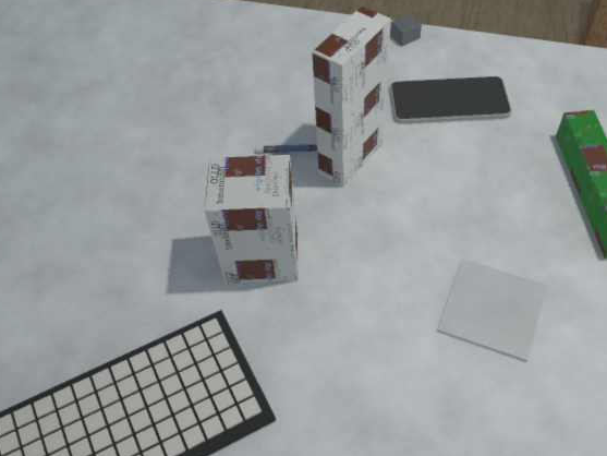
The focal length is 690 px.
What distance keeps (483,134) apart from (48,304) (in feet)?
1.792

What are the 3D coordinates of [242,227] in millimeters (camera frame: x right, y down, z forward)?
(-58, -1, 667)

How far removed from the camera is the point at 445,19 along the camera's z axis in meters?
2.434

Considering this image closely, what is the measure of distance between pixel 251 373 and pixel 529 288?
0.997ft

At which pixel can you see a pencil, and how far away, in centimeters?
(286, 148), 85.1 centimeters

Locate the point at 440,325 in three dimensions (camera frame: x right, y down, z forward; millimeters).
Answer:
(141, 100, 705)

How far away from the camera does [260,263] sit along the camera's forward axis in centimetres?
72.0

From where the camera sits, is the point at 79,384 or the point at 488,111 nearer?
the point at 79,384

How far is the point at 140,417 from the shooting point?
65.4 cm

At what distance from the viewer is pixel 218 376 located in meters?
0.673

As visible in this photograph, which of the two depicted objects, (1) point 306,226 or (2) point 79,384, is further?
(1) point 306,226

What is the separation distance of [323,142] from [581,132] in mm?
303

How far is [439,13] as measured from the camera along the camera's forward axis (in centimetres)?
245.3

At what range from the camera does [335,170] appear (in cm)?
80.6

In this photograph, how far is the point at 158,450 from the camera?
0.635m

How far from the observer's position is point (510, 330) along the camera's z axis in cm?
69.7

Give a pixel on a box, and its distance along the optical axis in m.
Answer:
[351, 94], 0.715 m

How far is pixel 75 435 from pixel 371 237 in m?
0.362
